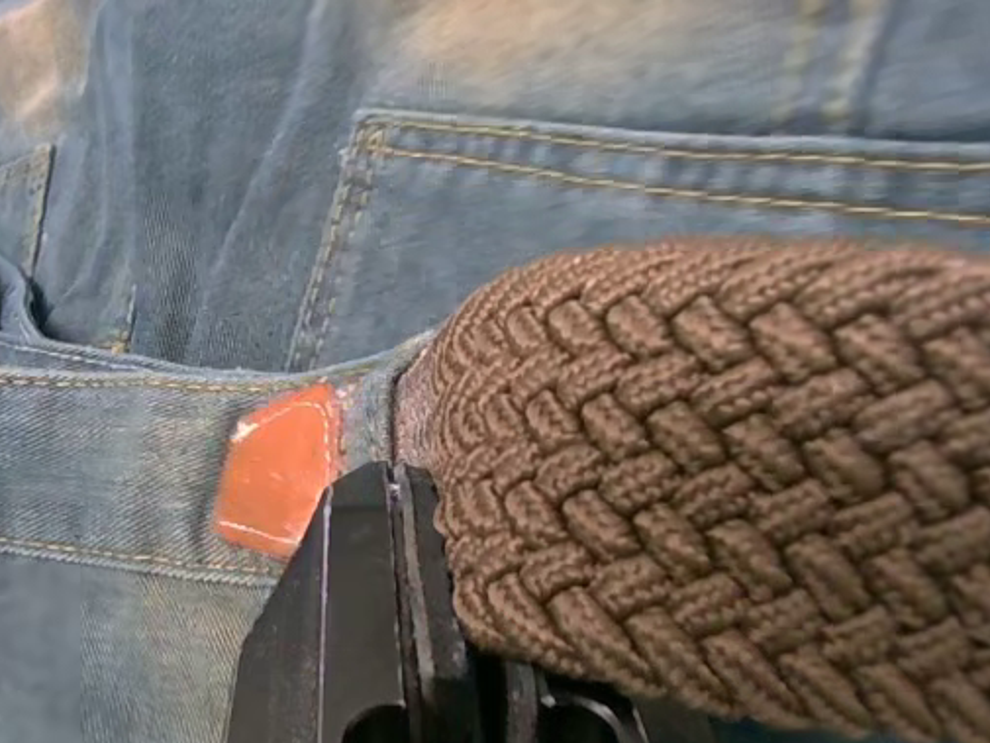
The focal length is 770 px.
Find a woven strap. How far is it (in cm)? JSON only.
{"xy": [728, 465], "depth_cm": 5.6}
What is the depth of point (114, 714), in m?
0.14
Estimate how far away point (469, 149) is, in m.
0.15
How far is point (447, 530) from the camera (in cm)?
6.9
